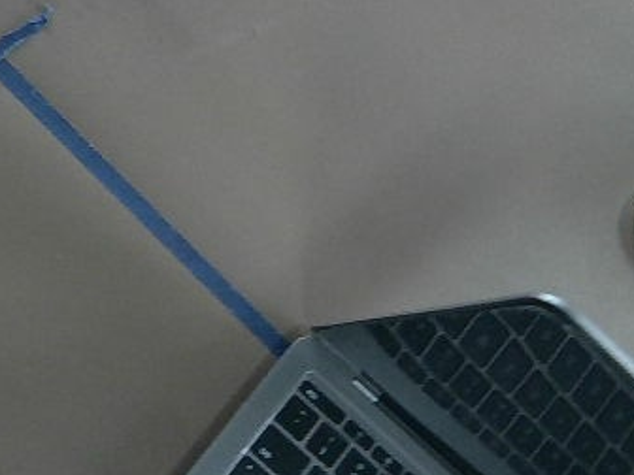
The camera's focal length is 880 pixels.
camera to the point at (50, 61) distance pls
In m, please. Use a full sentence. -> From where the picture was taken, the point at (50, 61) is about 0.419 m away.
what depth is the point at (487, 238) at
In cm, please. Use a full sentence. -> The z-distance from the camera to the point at (487, 238) is 47.9 cm.
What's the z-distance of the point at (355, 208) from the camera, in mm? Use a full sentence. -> The point at (355, 208) has a depth from the camera of 459 mm.
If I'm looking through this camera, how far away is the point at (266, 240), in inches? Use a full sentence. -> The camera is separated from the point at (266, 240) by 17.4 in.
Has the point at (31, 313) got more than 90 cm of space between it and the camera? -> no
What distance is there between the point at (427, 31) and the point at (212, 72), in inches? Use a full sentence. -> The point at (427, 31) and the point at (212, 72) sit about 4.9 in from each other.
